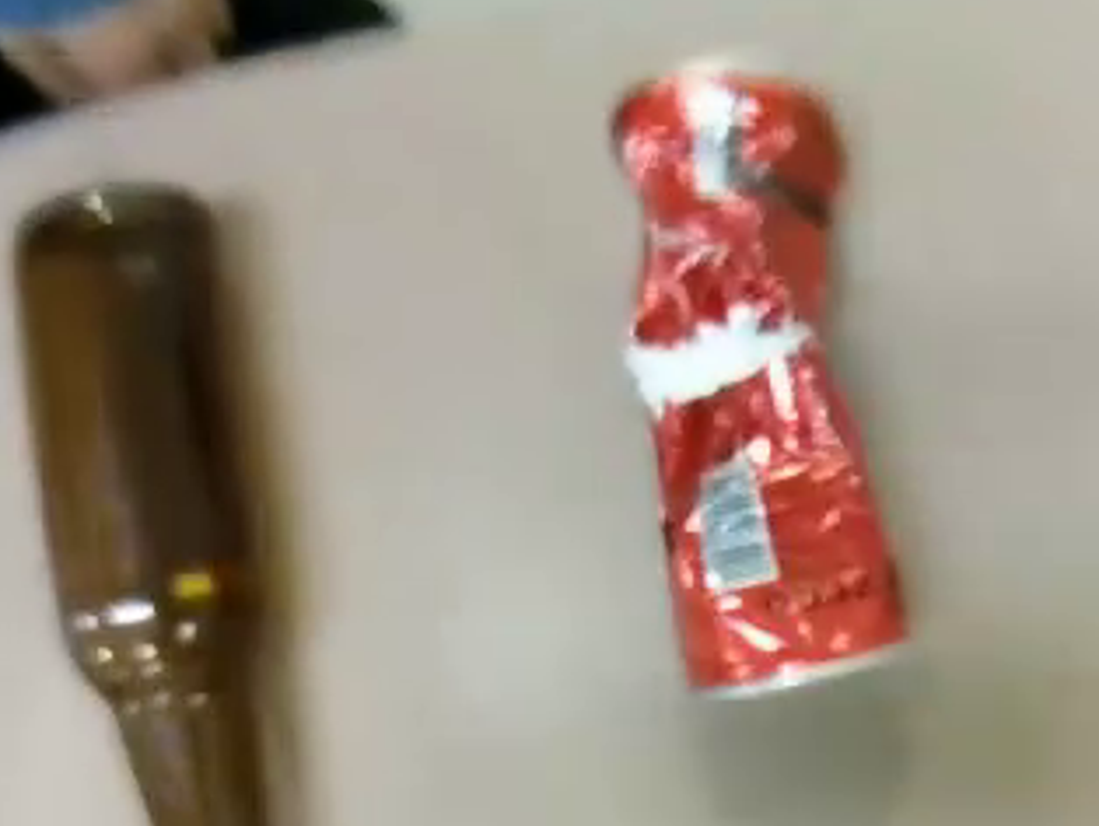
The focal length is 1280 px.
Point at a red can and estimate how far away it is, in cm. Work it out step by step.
Position in the image: (778, 561)
Opposite edges: (709, 68), (792, 685)
Apparent size = √((792 − 709)² + (685 − 68)²) = 623 px
True size ≈ 13.0 cm
Depth = focal length × true size ÷ apparent size = 1280 × 13.0 ÷ 623 = 26.7 cm
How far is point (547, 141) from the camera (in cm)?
30.6
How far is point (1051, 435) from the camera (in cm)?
29.9
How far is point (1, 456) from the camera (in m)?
0.323
